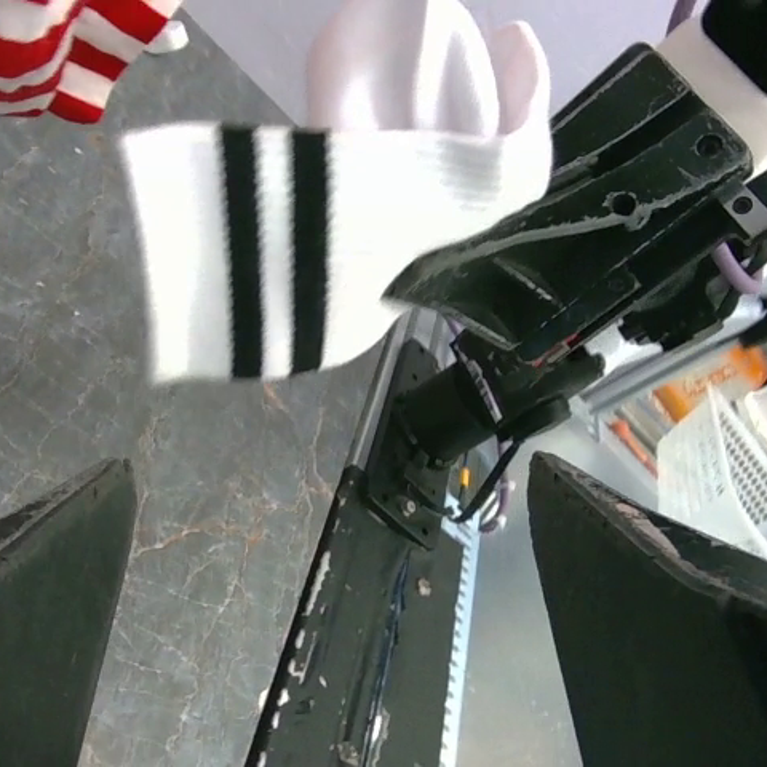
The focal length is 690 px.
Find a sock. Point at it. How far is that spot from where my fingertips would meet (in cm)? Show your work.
Where the fingertips would meet: at (329, 472), depth ≈ 14.9 cm
Sock: at (291, 216), depth ≈ 18.0 cm
Ahead = object depth - fingertip depth = 18.0 - 14.9 = 3.1 cm
Right of the fingertips ≈ -1.0 cm
Down from the fingertips ≈ -6.3 cm
Total distance = √(ahead² + right² + down²) = √(3.1² + (-1.0)² + (-6.3)²) = 7.1 cm
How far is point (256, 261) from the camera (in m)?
0.184
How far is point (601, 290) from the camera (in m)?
0.246
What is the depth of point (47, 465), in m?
0.325
